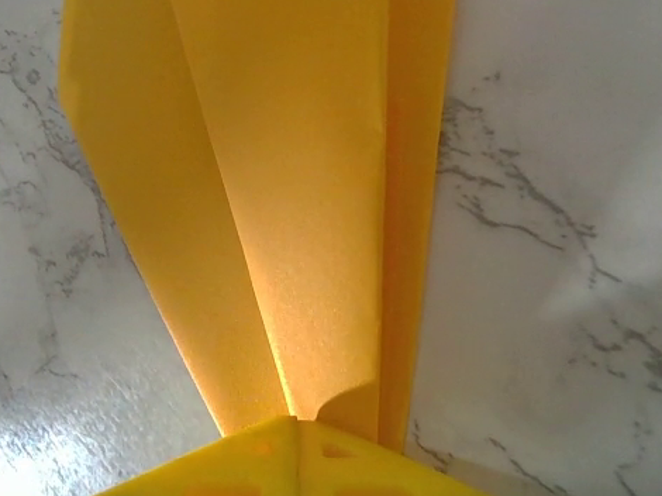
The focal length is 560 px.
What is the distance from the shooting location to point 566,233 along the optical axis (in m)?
0.072

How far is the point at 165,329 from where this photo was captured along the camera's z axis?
11.3 cm

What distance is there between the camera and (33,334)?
0.460 ft

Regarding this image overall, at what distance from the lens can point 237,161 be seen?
0.096 m

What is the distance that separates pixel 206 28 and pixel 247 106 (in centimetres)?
1.7

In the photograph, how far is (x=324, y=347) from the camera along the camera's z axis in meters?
0.089

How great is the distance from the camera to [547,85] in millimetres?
72

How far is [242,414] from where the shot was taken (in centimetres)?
10.2

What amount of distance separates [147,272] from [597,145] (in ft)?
0.282

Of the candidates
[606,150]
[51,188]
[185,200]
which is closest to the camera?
[606,150]

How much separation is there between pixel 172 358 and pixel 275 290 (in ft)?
0.110

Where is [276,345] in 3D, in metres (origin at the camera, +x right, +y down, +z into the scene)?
(-0.009, 0.017, 0.095)

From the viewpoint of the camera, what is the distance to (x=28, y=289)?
0.140 m

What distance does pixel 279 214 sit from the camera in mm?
92

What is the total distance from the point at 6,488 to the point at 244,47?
141 mm

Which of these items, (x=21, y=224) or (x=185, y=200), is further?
(x=21, y=224)

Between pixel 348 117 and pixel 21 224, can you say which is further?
pixel 21 224

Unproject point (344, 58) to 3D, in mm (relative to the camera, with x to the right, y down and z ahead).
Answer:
(2, -28, 83)

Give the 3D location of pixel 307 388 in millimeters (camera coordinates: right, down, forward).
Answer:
(-4, 23, 92)

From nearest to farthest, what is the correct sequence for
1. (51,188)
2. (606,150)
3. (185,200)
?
(606,150) < (185,200) < (51,188)

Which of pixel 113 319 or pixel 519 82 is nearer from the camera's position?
pixel 519 82

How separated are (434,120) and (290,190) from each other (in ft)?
0.084
